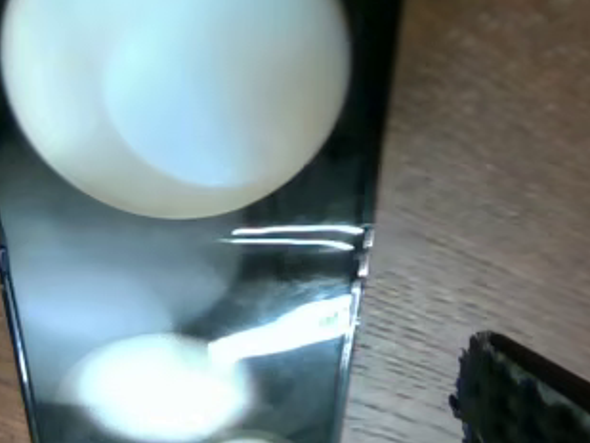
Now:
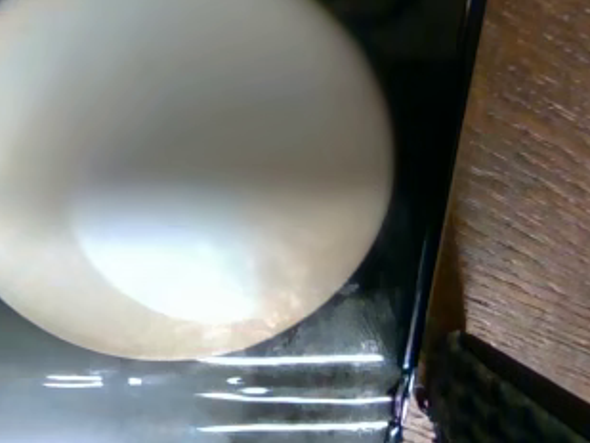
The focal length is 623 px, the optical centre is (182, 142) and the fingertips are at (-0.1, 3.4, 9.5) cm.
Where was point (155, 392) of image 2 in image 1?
[172, 243]
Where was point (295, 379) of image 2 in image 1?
[279, 233]
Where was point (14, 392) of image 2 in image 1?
[63, 242]
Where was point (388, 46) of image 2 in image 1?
out of view
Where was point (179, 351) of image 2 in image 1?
[190, 211]
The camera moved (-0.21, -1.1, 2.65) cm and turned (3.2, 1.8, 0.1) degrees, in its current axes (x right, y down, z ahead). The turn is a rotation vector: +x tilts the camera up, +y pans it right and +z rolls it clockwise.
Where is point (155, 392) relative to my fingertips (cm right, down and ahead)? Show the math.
In image 1: (172, 243)
Lens distortion: small
Corrected for the turn = (172, 243) rotated by (-3.2, -1.8, -0.1) degrees = (152, 279)
Shift in y = 279 - 392 = -113 px
Pixels from centre = 279 - 142 = 137 px
Depth = (focal length × move down - pixels from centre × move ahead) / shift = (623 × (-1.1) - 137 × 2.65) / (-113) = (-685.3 - 363.05) / (-113) = -1048.35 / (-113) = 9.3 cm
Right of the camera = (x - centre x) × depth / focal length = (155 - 182) × 9.3 / 623 = -0.4 cm
Down from the camera = (y - centre y) × depth / focal length = (392 - 142) × 9.3 / 623 = 3.7 cm
From the fingertips = (right, down, depth) - fingertips = (-0.4, 3.7, 9.3) - (-0.1, 3.4, 9.5) = (-0.3, 0.3, -0.2) cm
Between the fingers? yes
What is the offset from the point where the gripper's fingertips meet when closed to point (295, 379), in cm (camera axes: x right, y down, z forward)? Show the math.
In image 1: (279, 233)
Lens distortion: small
Corrected for the turn = (279, 233) rotated by (-3.2, -1.8, -0.1) degrees = (260, 268)
Shift in y = 268 - 379 = -111 px
Pixels from centre = 268 - 142 = 126 px
Depth = (focal length × move down - pixels from centre × move ahead) / shift = (623 × (-1.1) - 126 × 2.65) / (-111) = (-685.3 - 333.9) / (-111) = -1019.2 / (-111) = 9.2 cm
Right of the camera = (x - centre x) × depth / focal length = (295 - 182) × 9.2 / 623 = 1.7 cm
Down from the camera = (y - centre y) × depth / focal length = (379 - 142) × 9.2 / 623 = 3.5 cm
From the fingertips = (right, down, depth) - fingertips = (1.7, 3.5, 9.2) - (-0.1, 3.4, 9.5) = (1.8, 0.1, -0.3) cm
Between the fingers? yes
